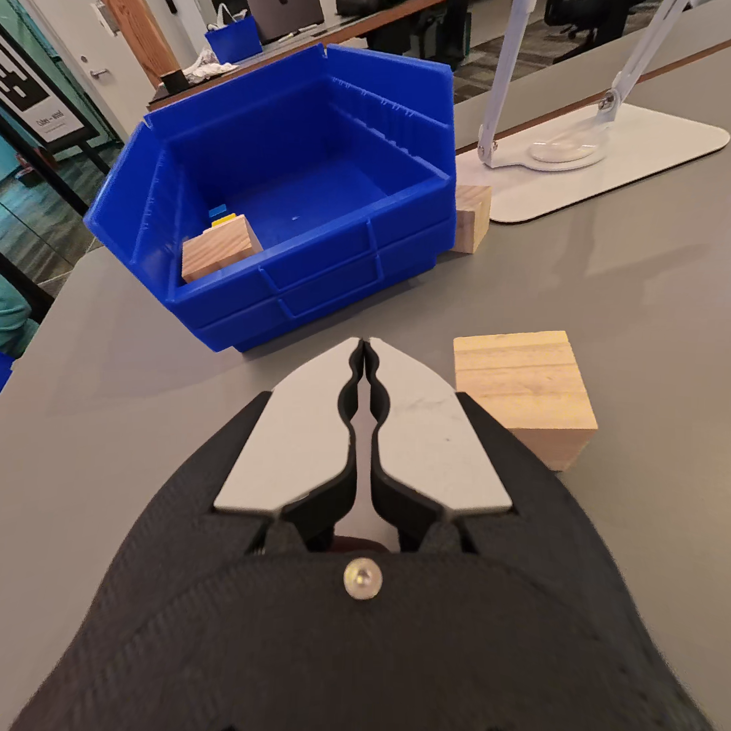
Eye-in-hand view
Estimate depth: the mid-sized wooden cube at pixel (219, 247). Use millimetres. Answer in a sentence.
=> Measured from the camera, the mid-sized wooden cube at pixel (219, 247) is 216mm away.
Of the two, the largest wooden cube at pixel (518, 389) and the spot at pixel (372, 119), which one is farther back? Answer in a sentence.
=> When the largest wooden cube at pixel (518, 389) and the spot at pixel (372, 119) are compared by camera distance, the farther is the spot at pixel (372, 119).
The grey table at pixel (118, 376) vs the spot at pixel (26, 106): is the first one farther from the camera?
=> Nope
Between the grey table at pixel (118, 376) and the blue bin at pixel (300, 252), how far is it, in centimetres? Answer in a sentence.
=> A straight line from the blue bin at pixel (300, 252) to the grey table at pixel (118, 376) would be 22.5cm long.
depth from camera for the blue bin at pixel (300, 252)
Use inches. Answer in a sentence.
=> Along the camera's viewing axis, the blue bin at pixel (300, 252) is 7.8in out.
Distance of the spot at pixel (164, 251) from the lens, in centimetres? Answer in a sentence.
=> The camera sees the spot at pixel (164, 251) at a depth of 22.1cm.
